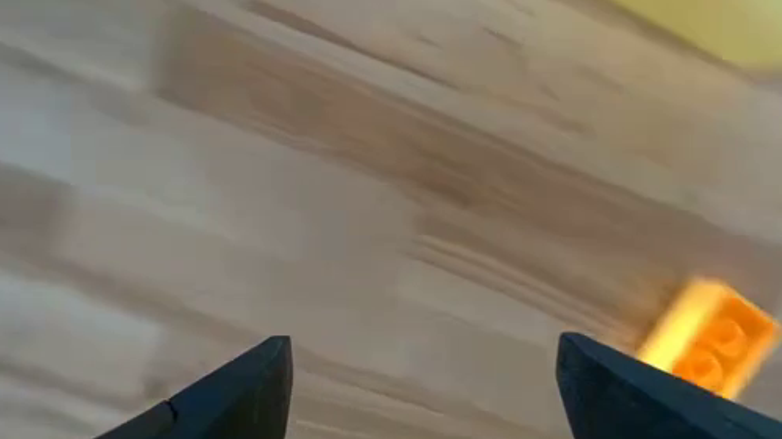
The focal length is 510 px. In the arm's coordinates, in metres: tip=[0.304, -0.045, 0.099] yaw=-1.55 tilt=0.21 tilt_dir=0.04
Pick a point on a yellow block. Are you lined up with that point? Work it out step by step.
Yellow block: pixel (710, 337)
Going straight down, the gripper lands at: (407, 274)
Error right in the picture ≈ 0.125 m
Error up in the picture ≈ -0.024 m
Picture right, in the arm's axes = (cos(yaw), sin(yaw)) = (cos(-1.55), sin(-1.55)) = (0.021, -1.000)
Picture up, in the arm's axes = (-sin(yaw), cos(yaw)) = (1.000, 0.021)
Move = error right · picture right + error up · picture up = 0.125 · (0.021, -1.000) + (-0.024) · (1.000, 0.021) = (-0.021, -0.126) m
Target = tip + move = (0.304, -0.045) + (-0.021, -0.126) = (0.283, -0.171) m
Distance to move = √((-0.021)² + (-0.126)²) = 0.128 m
Lined up (within 0.02 m)? 0.128 ≥ 0.02, so no
